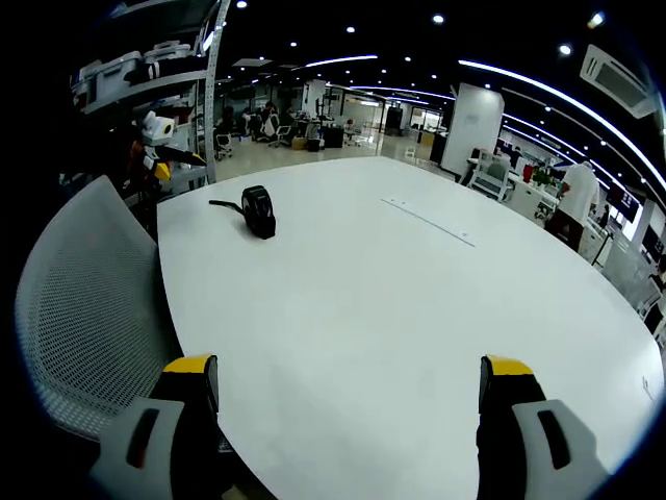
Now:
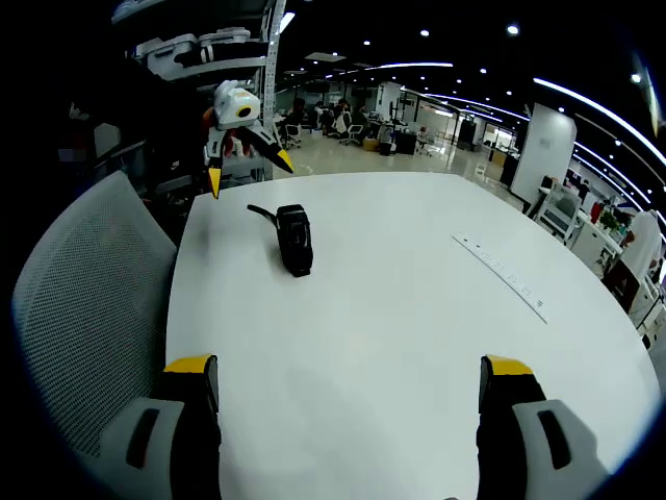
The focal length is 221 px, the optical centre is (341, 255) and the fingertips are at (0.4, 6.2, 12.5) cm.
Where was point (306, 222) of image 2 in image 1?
[268, 196]
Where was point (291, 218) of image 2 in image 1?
[256, 194]
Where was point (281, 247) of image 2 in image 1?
[248, 222]
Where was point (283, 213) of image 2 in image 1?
[249, 191]
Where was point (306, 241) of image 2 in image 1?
[269, 210]
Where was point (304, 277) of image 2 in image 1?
[271, 240]
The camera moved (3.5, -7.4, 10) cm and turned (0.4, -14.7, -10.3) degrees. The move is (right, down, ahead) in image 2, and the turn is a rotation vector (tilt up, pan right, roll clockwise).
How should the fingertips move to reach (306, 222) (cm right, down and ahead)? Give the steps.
In image 1: (268, 196)
Lens distortion: too large to triangulate
Depth ≈ 30.8 cm
Right of the camera ≈ -5.0 cm
Down from the camera ≈ -4.7 cm
From the fingertips = (right, down, depth) - fingertips = (-5.0, -4.7, 30.8) - (0.4, 6.2, 12.5) = (-5.4, -10.9, 18.3) cm
If I closed now, would that point be between the fingertips? no
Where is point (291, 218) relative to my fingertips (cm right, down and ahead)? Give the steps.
In image 1: (256, 194)
Lens distortion: too large to triangulate
Depth ≈ 30.5 cm
Right of the camera ≈ -7.1 cm
Down from the camera ≈ -5.3 cm
From the fingertips = (right, down, depth) - fingertips = (-7.1, -5.3, 30.5) - (0.4, 6.2, 12.5) = (-7.5, -11.5, 18.0) cm
If I closed now, would that point be between the fingertips? no
